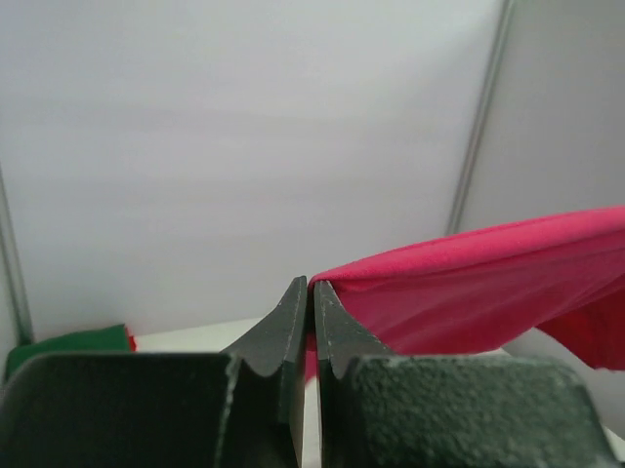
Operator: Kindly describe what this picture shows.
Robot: A black two-fingered gripper holds a pinkish-red cloth that extends to the right, with a green item at the left, a pale surface below and whitish panels behind.
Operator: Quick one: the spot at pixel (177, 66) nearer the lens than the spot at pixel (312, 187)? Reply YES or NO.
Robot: YES
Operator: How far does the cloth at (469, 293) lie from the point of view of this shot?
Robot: ~166 millimeters
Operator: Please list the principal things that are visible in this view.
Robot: Black gripper fingers, pink-red cloth, green item, pale surface, whitish panels
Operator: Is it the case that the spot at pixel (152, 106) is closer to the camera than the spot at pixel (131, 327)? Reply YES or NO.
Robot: YES
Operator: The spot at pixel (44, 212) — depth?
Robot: ~772 millimeters
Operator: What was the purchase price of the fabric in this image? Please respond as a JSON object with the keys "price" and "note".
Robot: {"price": null, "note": "The price cannot be determined from the photo."}
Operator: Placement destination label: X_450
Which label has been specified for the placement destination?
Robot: X_450
